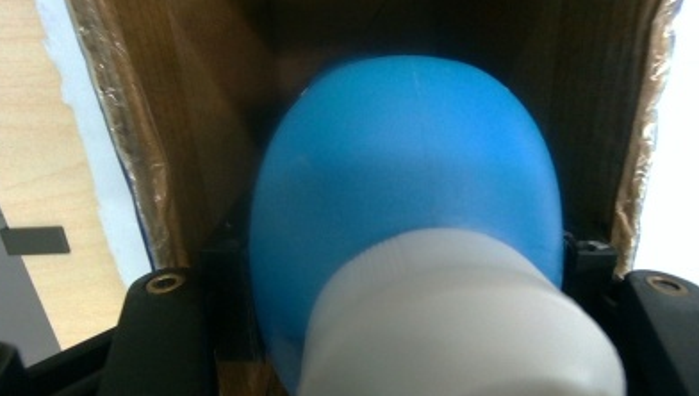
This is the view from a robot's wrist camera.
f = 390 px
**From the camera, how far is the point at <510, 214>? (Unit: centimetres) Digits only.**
7.3

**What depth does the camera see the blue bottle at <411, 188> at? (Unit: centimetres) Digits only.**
7.0

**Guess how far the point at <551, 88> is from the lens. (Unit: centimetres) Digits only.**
8.1

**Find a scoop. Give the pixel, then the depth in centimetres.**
no scoop in this image

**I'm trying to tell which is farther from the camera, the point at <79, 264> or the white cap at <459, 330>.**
point at <79, 264>

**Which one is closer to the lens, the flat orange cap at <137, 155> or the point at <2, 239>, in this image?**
no flat orange cap in view

